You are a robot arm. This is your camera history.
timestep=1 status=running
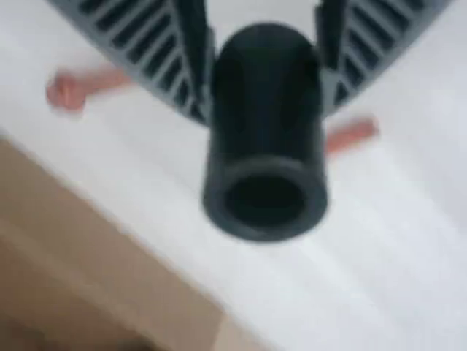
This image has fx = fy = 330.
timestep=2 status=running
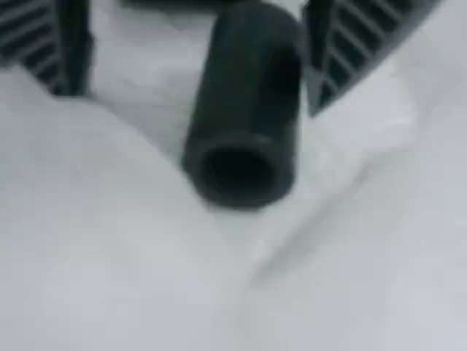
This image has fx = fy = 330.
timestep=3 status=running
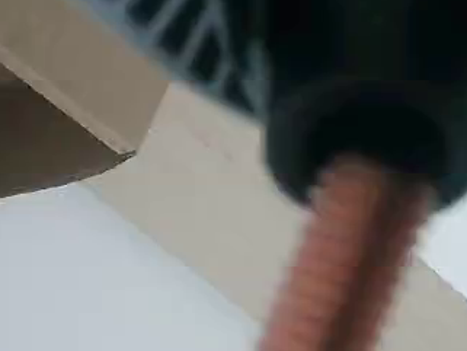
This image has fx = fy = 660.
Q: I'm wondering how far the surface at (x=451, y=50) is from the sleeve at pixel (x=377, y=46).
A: Roughly 1.2 centimeters
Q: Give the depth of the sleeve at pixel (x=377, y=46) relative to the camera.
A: Roughly 9.7 centimeters
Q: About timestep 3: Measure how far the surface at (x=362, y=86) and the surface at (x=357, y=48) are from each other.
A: Roughly 0.6 centimeters
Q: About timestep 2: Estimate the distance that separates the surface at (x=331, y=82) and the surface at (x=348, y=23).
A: Roughly 1.4 centimeters
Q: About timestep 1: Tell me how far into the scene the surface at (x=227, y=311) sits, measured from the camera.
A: Roughly 24.4 centimeters
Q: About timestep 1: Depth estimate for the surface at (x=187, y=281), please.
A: Roughly 25.8 centimeters
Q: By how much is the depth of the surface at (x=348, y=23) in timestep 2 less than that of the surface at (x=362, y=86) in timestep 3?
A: 2.8 centimeters
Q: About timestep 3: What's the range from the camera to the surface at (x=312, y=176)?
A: Roughly 10.7 centimeters
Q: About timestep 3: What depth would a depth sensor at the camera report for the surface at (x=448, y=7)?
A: Roughly 10.1 centimeters
